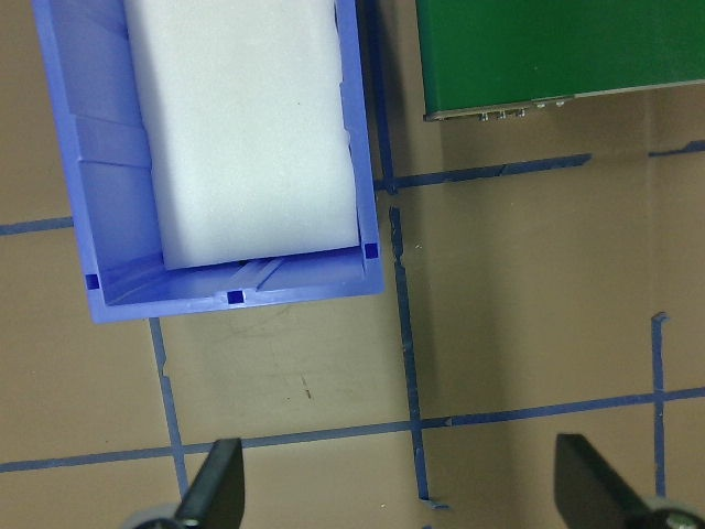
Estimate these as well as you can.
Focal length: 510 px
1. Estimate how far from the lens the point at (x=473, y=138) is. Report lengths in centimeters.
around 45.2 centimeters
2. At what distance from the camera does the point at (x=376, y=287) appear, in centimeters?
around 33.4 centimeters
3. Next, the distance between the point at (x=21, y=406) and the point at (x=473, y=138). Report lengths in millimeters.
around 502 millimeters
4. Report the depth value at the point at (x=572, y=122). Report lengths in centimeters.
around 44.8 centimeters
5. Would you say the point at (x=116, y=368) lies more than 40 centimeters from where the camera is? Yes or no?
yes
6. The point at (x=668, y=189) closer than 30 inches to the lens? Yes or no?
yes
